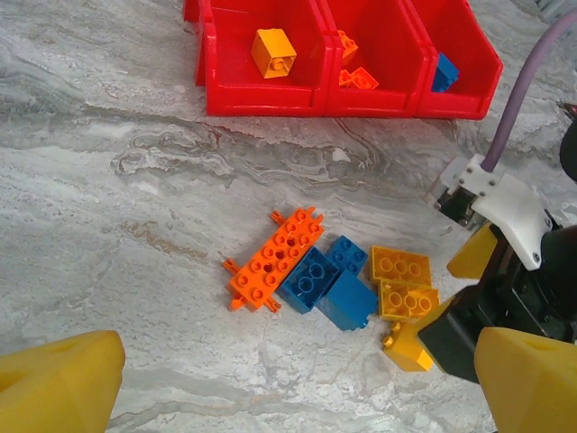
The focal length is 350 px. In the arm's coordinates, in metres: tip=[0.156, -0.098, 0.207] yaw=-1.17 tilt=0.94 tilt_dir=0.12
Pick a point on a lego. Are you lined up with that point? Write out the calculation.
Lego: pixel (313, 275)
Where the gripper would land if lowered straight down: (204, 373)
Error right in the picture: about 0.079 m
Error up in the picture: about 0.076 m
Picture right, in the arm's axes = (cos(yaw), sin(yaw)) = (cos(-1.17), sin(-1.17)) = (0.390, -0.921)
Picture up, in the arm's axes = (-sin(yaw), cos(yaw)) = (0.921, 0.390)
Move = error right * picture right + error up * picture up = 0.079 * (0.390, -0.921) + 0.076 * (0.921, 0.390) = (0.101, -0.043) m
New position = tip + move = (0.156, -0.098) + (0.101, -0.043) = (0.257, -0.141) m
Distance to move = sqrt(0.101^2 + (-0.043)^2) = 0.110 m
Lined up (within 0.02 m)? 0.110 >= 0.02, so no
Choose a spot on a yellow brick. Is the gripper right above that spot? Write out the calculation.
Yellow brick: pixel (273, 53)
Where the gripper would land if lowered straight down: (204, 373)
Error right in the picture: about 0.033 m
Error up in the picture: about 0.304 m
Picture right, in the arm's axes = (cos(yaw), sin(yaw)) = (cos(-1.17), sin(-1.17)) = (0.390, -0.921)
Picture up, in the arm's axes = (-sin(yaw), cos(yaw)) = (0.921, 0.390)
Move = error right * picture right + error up * picture up = 0.033 * (0.390, -0.921) + 0.304 * (0.921, 0.390) = (0.293, 0.088) m
New position = tip + move = (0.156, -0.098) + (0.293, 0.088) = (0.449, -0.010) m
Distance to move = sqrt(0.293^2 + 0.088^2) = 0.306 m
Lined up (within 0.02 m)? 0.306 >= 0.02, so no
